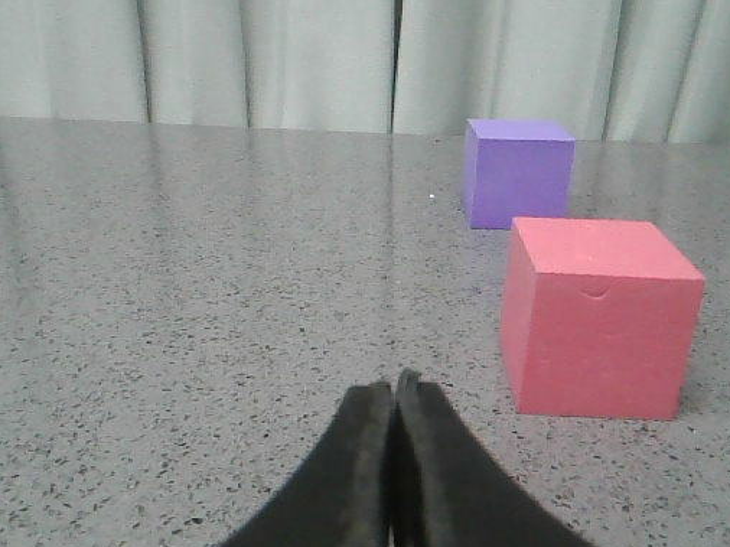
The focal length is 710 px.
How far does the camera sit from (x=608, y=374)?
260 millimetres

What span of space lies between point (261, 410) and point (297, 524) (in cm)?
19.7

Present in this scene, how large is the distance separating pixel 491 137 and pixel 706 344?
0.181 meters

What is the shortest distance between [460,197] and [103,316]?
0.277 m

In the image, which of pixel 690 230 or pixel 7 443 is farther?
pixel 690 230

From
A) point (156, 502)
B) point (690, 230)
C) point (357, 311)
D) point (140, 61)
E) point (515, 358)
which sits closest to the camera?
point (156, 502)

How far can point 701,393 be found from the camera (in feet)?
0.936

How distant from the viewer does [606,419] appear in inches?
10.51

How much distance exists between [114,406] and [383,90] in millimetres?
487

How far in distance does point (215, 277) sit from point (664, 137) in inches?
20.81

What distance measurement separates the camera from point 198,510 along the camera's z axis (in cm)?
22.0

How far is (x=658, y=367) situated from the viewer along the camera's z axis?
0.844 feet

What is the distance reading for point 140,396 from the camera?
0.276 meters

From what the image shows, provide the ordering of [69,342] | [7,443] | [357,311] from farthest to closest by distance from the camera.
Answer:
1. [357,311]
2. [69,342]
3. [7,443]

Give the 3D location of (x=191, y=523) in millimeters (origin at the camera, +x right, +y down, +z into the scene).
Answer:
(-52, 74, 215)

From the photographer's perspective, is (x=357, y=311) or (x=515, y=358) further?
(x=357, y=311)

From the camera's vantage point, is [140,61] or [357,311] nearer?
[357,311]

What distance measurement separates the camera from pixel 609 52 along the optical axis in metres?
0.668

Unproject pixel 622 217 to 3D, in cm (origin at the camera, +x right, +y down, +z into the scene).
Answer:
(18.0, -3.9, 48.9)

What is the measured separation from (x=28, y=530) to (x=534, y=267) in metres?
0.181

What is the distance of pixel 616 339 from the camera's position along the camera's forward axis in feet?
0.832

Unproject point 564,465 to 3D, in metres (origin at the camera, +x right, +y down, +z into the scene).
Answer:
(0.069, 0.066, 0.242)

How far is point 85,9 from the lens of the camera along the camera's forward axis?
65.7 cm
